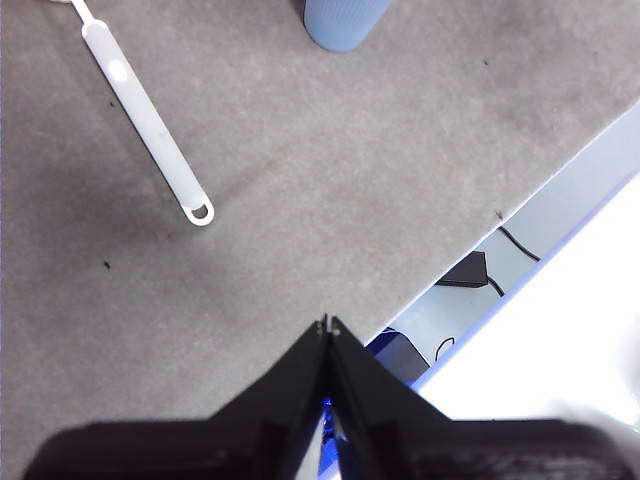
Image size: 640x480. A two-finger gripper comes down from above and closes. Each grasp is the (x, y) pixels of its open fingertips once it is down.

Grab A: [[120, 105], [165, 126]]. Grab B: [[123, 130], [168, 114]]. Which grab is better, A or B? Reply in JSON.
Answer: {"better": "B", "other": "too_narrow"}

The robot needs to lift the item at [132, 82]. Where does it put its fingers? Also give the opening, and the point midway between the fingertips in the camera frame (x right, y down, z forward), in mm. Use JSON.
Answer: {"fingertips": [[116, 126], [169, 108]], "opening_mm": 40, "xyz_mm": [-134, -90, 332]}

